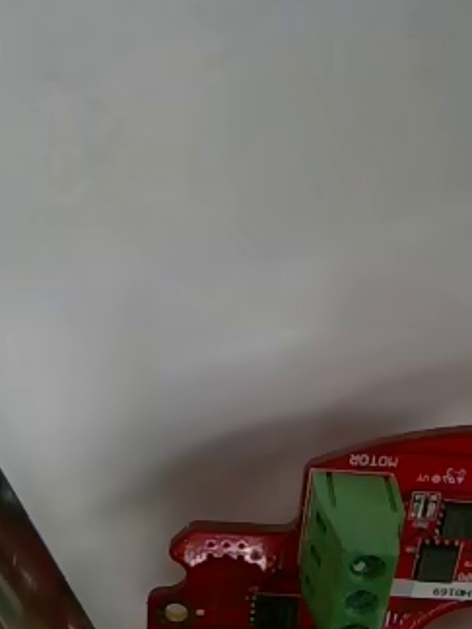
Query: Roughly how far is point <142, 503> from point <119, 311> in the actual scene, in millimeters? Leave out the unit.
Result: 32
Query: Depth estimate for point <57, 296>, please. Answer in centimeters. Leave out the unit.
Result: 9.9
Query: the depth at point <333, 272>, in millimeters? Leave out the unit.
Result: 103
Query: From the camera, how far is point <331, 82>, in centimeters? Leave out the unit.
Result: 9.1
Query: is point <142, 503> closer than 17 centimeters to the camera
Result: Yes.
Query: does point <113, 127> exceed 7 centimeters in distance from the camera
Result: Yes.
